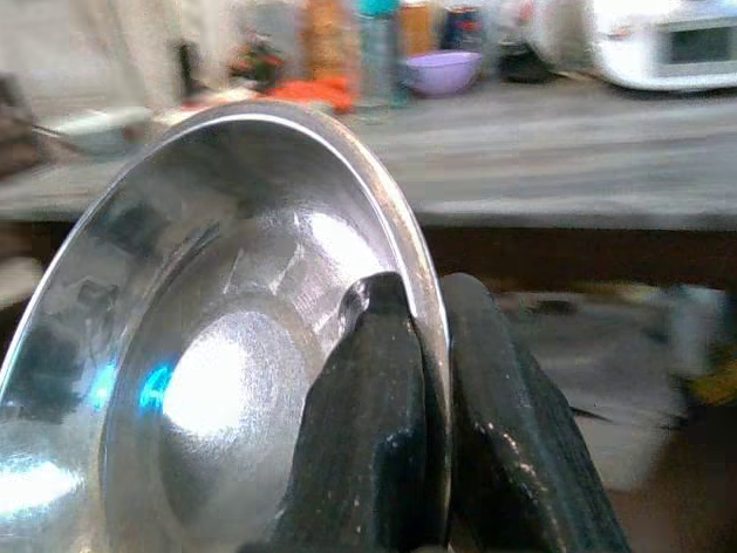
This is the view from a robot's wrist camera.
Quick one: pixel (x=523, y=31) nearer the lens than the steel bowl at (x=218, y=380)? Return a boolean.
False

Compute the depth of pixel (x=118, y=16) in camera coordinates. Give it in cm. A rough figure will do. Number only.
104

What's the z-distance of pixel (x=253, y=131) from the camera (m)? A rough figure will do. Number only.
0.12

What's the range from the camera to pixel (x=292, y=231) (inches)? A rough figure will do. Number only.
6

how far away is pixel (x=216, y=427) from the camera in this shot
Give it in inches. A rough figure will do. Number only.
6

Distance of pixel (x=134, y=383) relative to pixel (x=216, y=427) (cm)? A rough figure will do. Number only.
4

